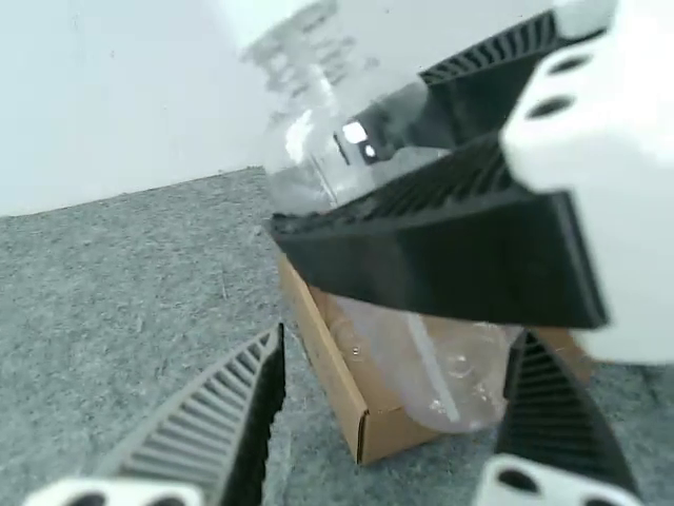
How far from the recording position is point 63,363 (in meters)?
0.282

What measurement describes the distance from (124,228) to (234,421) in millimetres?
323

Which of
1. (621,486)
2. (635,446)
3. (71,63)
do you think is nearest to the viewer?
(621,486)

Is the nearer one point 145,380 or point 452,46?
point 145,380

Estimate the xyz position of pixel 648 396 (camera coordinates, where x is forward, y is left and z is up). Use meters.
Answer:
(0.252, -0.166, -0.074)

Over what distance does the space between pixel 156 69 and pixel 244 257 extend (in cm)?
20.6

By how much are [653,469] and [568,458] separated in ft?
0.652

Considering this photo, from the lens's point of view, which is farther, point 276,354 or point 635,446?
point 635,446

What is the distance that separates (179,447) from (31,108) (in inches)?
17.03

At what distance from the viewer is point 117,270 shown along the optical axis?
34.0 centimetres

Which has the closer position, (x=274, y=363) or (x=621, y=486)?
(x=621, y=486)

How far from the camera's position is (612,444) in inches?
3.27

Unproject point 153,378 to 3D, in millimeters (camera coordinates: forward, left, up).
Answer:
(271, 104, -69)

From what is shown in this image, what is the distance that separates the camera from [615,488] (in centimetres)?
7.2

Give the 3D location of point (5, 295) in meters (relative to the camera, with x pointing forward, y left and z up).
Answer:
(0.325, 0.226, -0.026)

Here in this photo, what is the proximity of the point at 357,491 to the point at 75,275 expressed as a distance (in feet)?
0.805

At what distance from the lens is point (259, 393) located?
0.100 m

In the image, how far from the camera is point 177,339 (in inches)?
11.51

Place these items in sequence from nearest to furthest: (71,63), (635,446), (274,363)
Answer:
(274,363) < (635,446) < (71,63)

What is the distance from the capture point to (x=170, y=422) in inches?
3.49

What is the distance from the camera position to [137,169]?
457 millimetres

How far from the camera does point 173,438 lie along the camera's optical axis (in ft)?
0.278

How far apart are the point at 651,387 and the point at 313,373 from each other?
0.183m
